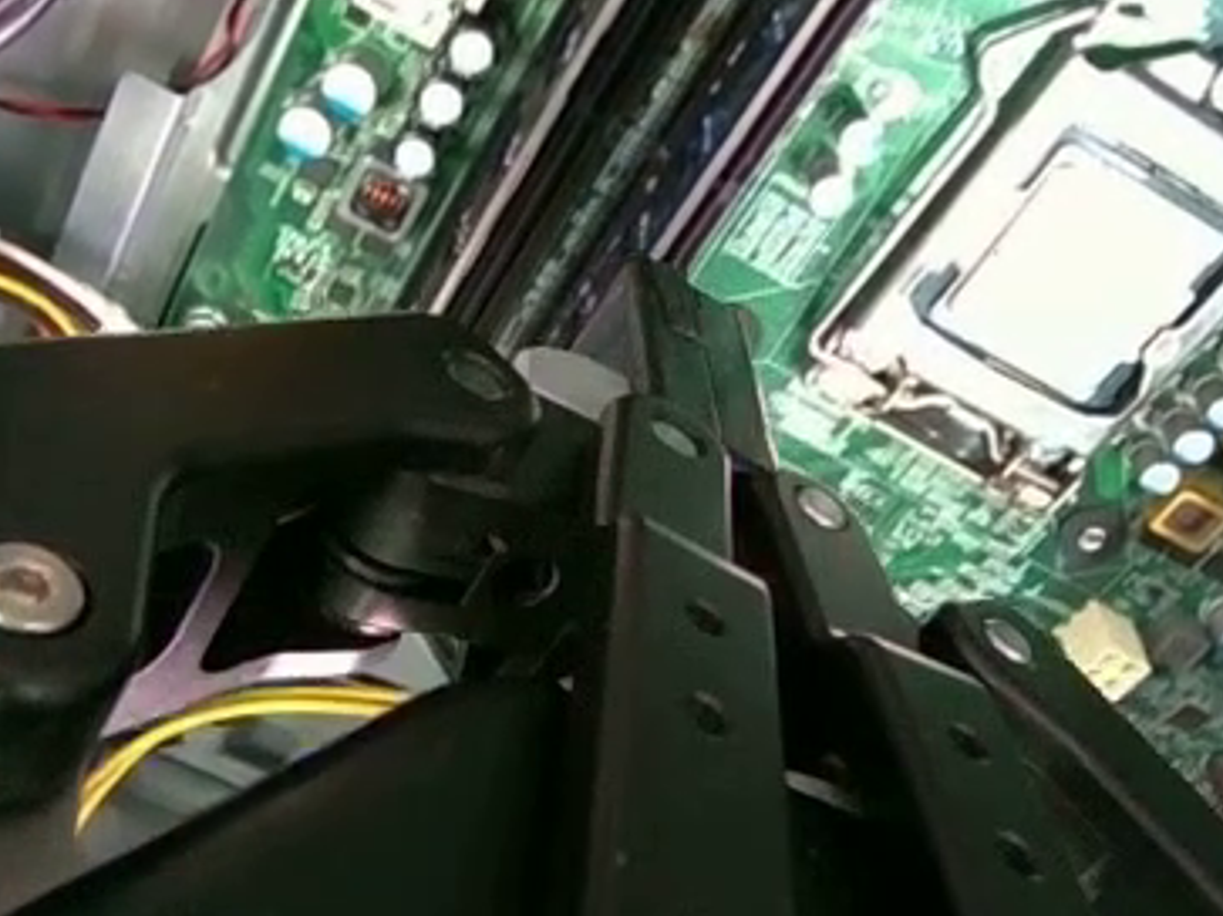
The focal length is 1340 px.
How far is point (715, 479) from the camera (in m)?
0.124
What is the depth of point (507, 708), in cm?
8.7
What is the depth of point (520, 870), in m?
0.076
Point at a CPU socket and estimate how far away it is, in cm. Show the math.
Pixel: (1113, 193)
Endpoints: (960, 461), (1192, 51)
Size in pixels = sqrt((1192 - 960)**2 + (461 - 51)**2) = 471 px
Actual size ~ 7.2 cm
Depth = focal length * actual size / size in pixels = 1340 * 7.2 / 471 = 20.5 cm
